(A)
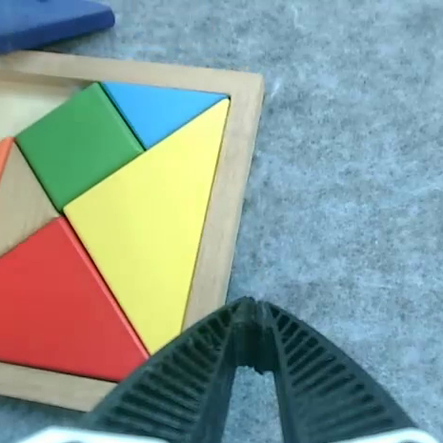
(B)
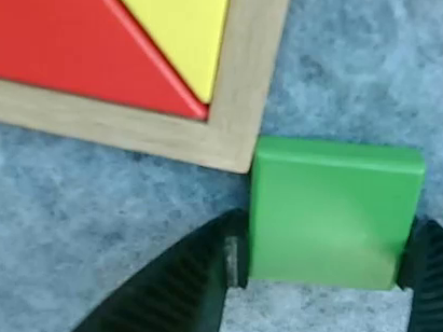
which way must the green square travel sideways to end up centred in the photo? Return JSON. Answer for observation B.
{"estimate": "left"}
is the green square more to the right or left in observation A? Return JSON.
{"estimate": "left"}
